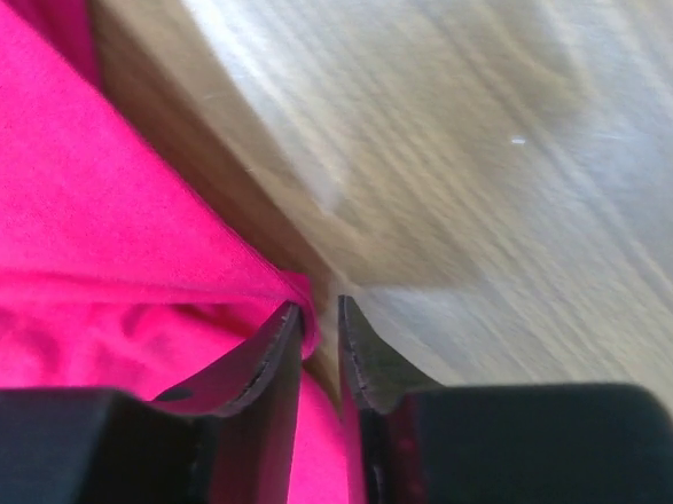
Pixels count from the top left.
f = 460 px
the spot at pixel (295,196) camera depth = 152 millimetres.
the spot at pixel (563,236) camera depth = 136 millimetres.
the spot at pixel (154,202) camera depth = 139 millimetres.
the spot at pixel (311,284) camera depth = 166 millimetres.
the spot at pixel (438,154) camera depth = 134 millimetres.
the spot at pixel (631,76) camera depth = 113 millimetres.
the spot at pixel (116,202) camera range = 139 millimetres.
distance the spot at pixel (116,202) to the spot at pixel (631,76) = 148 millimetres.
